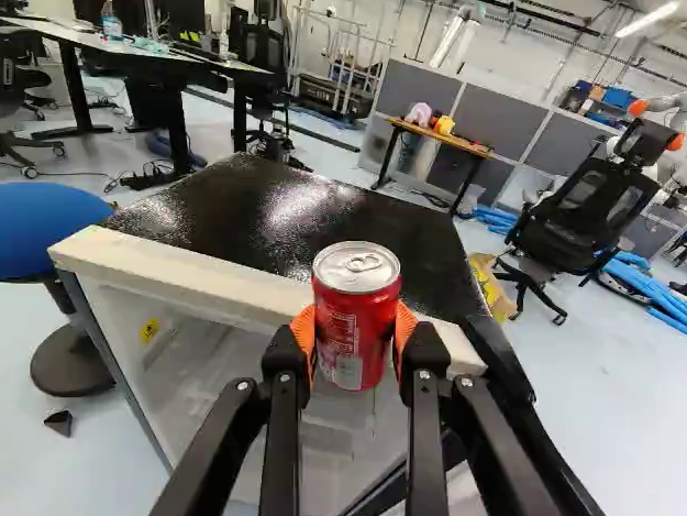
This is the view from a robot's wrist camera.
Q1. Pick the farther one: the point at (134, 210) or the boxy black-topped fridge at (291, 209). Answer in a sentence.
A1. The boxy black-topped fridge at (291, 209) is deeper.

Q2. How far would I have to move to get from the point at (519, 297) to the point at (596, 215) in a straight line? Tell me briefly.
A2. Around 0.66 metres, point to point.

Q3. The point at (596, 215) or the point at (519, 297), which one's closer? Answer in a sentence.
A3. The point at (596, 215) is closer.

